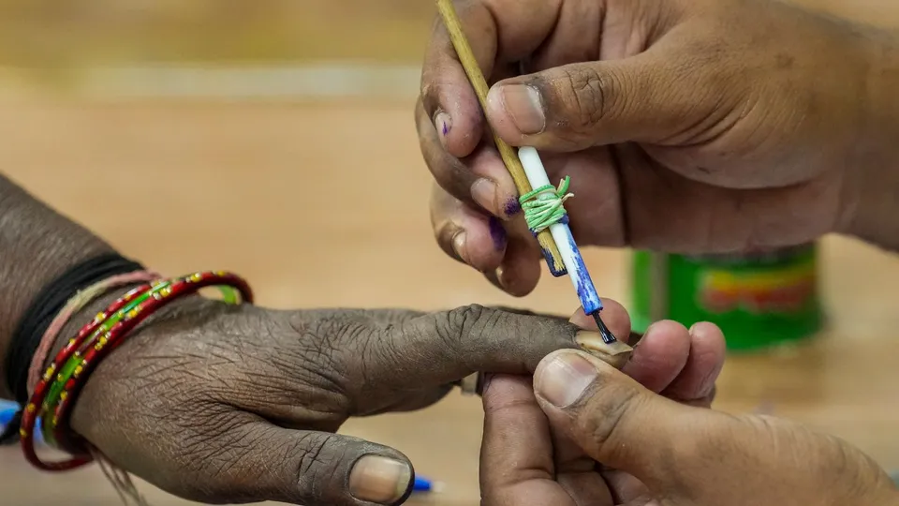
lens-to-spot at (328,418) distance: 14.5 inches
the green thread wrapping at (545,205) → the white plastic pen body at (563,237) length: 0.4 inches
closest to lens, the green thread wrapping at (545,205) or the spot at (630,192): The green thread wrapping at (545,205)
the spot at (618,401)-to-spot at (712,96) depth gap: 2.9 inches
